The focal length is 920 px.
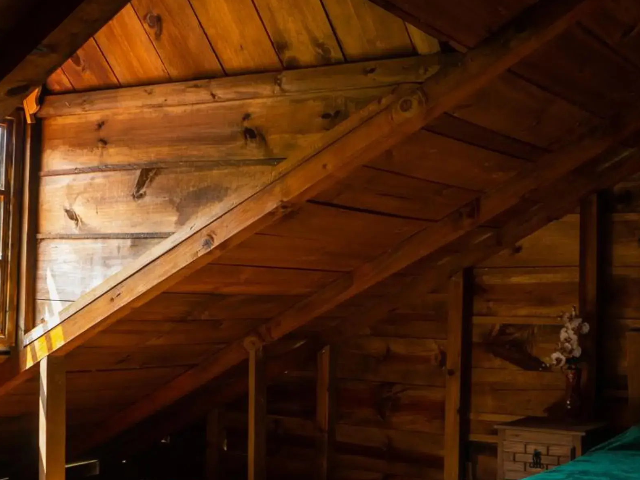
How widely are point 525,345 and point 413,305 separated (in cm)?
66

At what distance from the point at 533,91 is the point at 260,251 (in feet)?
3.85

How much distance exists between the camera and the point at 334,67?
9.65ft

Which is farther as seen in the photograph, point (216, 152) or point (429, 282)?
point (429, 282)

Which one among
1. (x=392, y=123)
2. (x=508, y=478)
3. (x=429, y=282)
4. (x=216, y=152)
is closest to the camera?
(x=392, y=123)

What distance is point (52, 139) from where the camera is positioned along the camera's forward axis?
13.2 feet

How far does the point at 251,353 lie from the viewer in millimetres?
4593

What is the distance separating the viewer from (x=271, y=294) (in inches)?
161

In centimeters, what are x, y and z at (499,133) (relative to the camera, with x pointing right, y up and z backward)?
(64, 38, -323)

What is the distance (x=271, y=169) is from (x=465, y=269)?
1.84m

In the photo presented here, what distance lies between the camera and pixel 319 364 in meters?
5.08

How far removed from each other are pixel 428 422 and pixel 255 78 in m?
2.33

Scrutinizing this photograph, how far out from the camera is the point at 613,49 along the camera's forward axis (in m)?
2.98

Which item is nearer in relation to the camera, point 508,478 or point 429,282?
point 508,478

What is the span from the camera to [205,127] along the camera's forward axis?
330cm

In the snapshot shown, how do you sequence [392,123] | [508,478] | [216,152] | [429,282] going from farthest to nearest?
[429,282]
[508,478]
[216,152]
[392,123]

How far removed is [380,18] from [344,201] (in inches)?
29.0

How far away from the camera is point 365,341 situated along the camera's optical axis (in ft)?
16.5

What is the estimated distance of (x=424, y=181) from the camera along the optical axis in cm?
338

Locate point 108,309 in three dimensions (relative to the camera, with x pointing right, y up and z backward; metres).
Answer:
(-0.79, -0.26, -3.53)

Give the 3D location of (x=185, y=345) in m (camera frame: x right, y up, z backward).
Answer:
(-0.63, -0.50, -4.38)

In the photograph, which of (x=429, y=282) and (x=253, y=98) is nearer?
(x=253, y=98)

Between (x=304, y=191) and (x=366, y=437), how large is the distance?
7.98 feet
